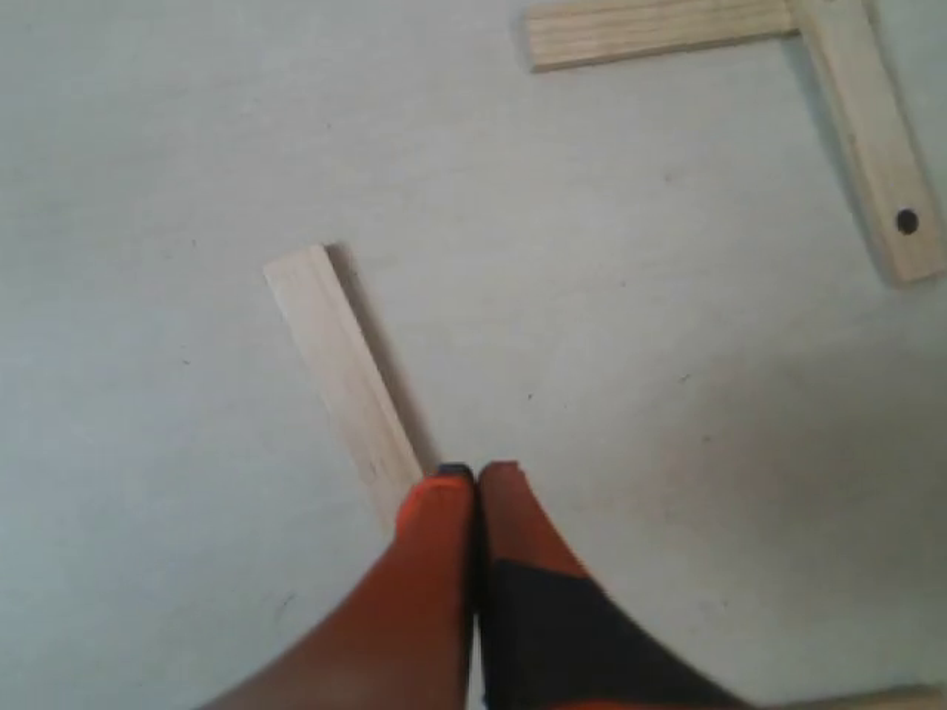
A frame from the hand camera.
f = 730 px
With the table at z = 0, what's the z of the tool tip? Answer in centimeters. roughly 8.3 cm
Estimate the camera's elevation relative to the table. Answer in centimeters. roughly 20.5 cm
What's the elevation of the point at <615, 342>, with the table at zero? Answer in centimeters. roughly 0.0 cm
